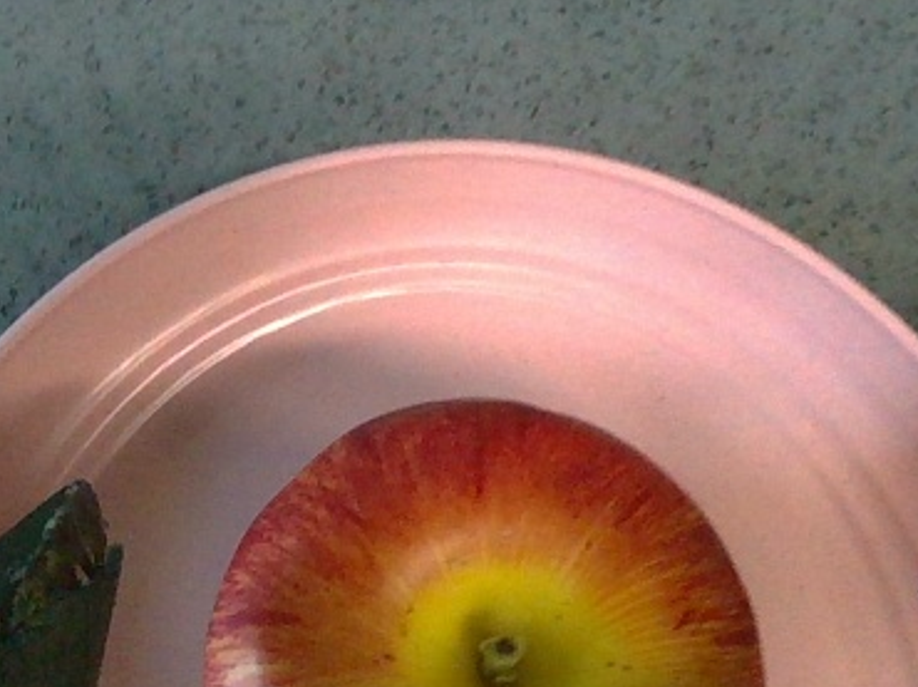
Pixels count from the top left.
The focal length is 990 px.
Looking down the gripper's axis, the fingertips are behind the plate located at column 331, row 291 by 8.5 cm.
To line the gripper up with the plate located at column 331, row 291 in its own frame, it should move 2.4 cm left and 2.5 cm down.
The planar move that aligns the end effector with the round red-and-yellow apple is 0.0 cm left and 2.0 cm down.
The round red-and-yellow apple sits 11.0 cm from the camera.
